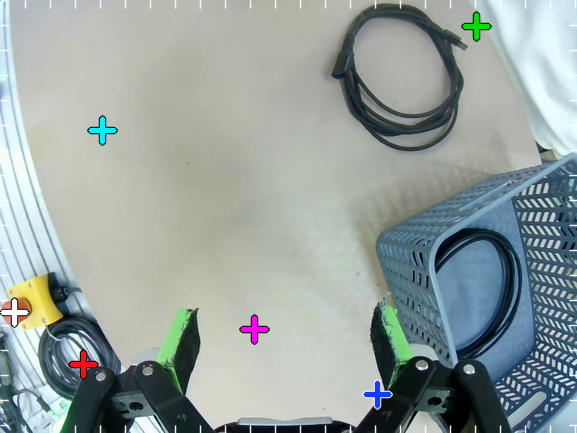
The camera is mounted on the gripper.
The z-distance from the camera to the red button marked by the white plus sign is 325 millimetres.
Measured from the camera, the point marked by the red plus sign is 426 millimetres away.
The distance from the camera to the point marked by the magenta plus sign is 321 millimetres.
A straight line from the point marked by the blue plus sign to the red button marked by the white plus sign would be 494 millimetres long.
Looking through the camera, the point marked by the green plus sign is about 335 millimetres away.
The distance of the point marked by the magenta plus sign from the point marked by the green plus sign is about 478 millimetres.
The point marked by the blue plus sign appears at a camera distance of 344 millimetres.
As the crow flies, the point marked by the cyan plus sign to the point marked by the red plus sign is 383 millimetres.
